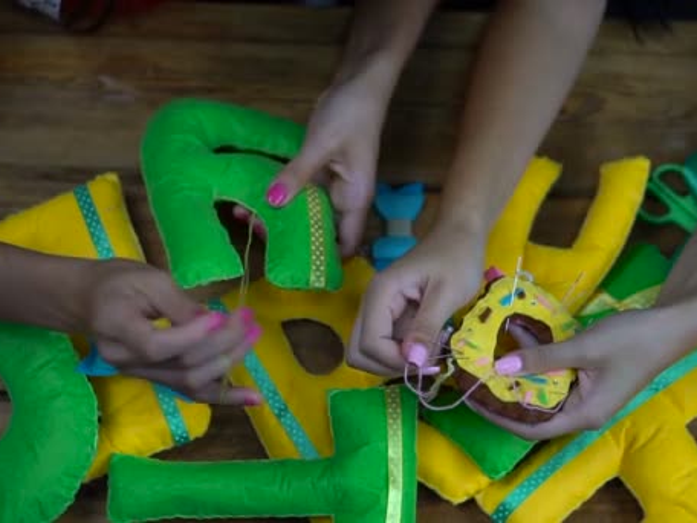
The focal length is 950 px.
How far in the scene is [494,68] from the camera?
36.2 inches

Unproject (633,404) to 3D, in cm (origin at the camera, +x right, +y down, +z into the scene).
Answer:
(25, 13, 84)

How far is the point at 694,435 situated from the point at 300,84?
1.76ft

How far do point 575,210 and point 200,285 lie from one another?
1.32 ft

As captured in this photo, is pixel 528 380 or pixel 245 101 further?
pixel 245 101

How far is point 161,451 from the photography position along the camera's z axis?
84 cm

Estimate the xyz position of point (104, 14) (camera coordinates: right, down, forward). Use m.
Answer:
(-0.26, -0.27, 1.03)

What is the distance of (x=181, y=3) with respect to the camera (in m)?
1.05

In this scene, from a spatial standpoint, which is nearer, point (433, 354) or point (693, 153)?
point (433, 354)

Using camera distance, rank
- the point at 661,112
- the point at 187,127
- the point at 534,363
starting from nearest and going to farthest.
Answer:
the point at 534,363 → the point at 187,127 → the point at 661,112

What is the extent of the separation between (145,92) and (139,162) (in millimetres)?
90

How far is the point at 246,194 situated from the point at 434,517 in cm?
33

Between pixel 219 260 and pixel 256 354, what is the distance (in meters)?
0.10

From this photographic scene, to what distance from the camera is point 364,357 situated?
2.53 ft

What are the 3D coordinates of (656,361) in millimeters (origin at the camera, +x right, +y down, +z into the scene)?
(259, 84, 800)

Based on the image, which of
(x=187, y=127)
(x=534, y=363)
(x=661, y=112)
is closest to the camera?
(x=534, y=363)

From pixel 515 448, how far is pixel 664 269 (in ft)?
0.86

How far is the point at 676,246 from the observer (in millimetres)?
989

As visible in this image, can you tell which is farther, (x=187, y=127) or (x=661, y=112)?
(x=661, y=112)

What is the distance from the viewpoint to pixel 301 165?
2.78 ft

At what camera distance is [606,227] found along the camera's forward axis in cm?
93

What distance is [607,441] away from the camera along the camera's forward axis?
0.84 m

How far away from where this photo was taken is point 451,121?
103 centimetres
